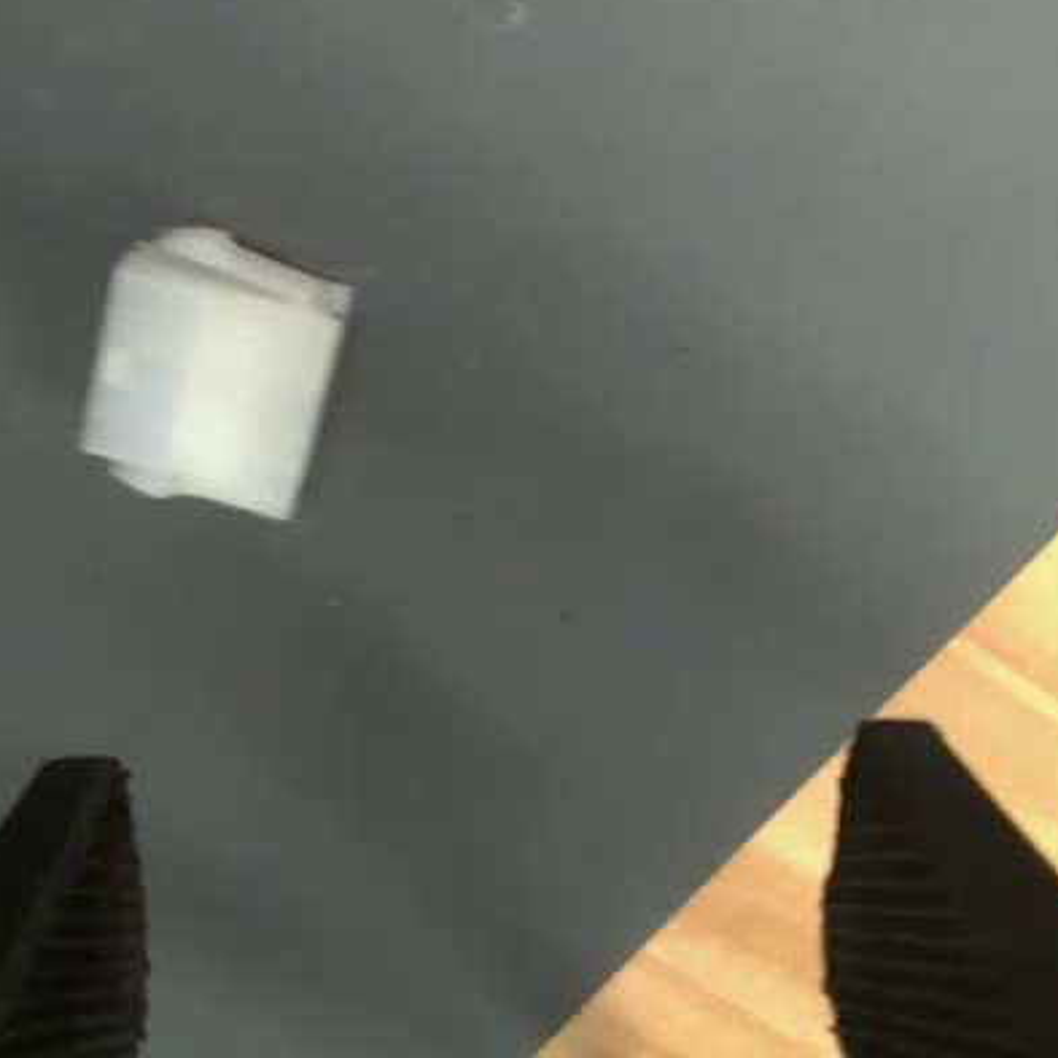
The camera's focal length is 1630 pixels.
what depth is the white terminal at
(in meters) Roughly is fine.
0.17 metres
